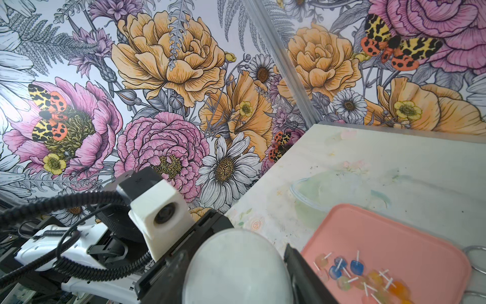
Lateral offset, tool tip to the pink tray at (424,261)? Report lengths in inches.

12.4 right

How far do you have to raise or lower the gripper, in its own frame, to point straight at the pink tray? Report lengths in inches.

7.3 down

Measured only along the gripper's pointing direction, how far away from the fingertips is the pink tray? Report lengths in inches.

4.9

